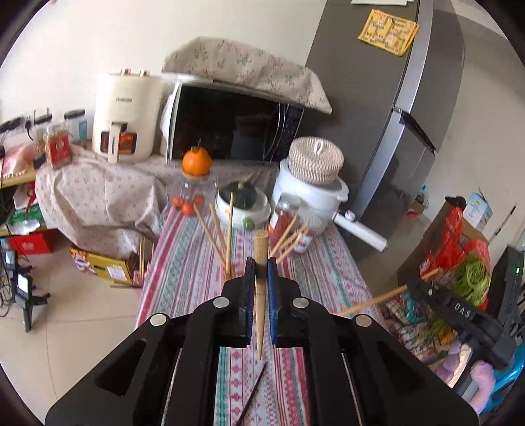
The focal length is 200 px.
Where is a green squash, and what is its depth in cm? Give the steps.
Pixel: (245, 193)
Edge pixels: (225, 186), (255, 202)
Apparent size = sqrt((255 - 225)**2 + (202 - 186)**2) = 34 px
True size ~ 10.2 cm
Distance from the camera = focal length * true size / apparent size = 200 * 10.2 / 34 = 60.0 cm
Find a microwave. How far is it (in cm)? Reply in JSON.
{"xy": [236, 122], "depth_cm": 61.5}
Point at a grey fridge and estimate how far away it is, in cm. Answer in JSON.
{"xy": [392, 105], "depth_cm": 55.0}
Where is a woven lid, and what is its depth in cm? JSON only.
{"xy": [316, 160], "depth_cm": 53.4}
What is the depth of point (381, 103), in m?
0.59
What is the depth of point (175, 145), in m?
0.56
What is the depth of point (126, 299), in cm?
59.2
